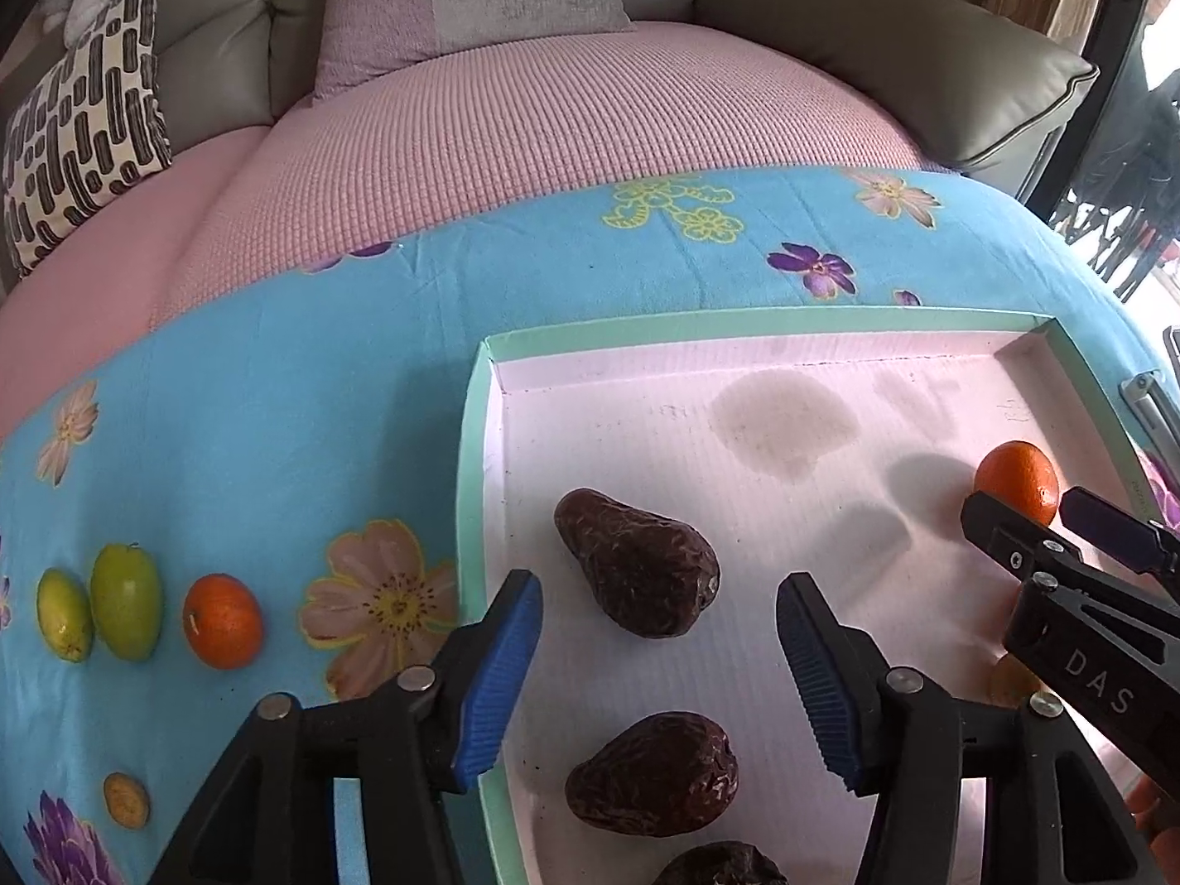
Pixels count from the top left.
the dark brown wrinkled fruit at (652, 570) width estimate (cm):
3.1
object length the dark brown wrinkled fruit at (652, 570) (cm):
4.7
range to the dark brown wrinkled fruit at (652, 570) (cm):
13.0
